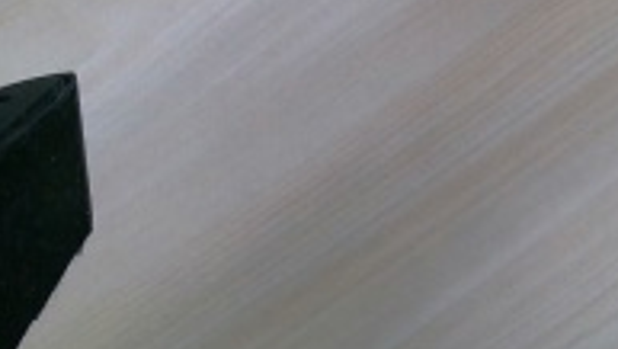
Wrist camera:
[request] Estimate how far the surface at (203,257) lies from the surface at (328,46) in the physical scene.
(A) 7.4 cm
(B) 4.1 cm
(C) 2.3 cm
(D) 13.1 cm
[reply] A
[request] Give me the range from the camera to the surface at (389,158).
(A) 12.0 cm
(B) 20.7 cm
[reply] B
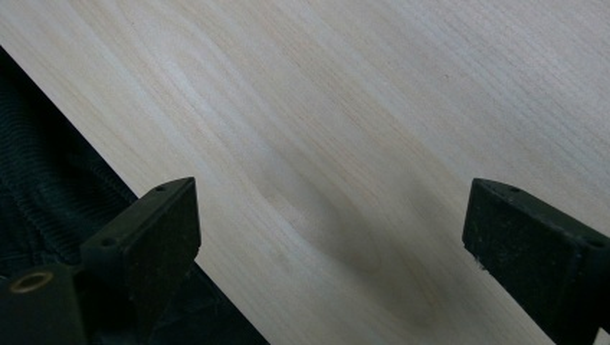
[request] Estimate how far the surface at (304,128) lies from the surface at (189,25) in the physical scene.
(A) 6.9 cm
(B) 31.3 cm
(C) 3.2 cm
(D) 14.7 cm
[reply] A
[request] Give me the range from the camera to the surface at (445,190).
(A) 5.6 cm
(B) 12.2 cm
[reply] B
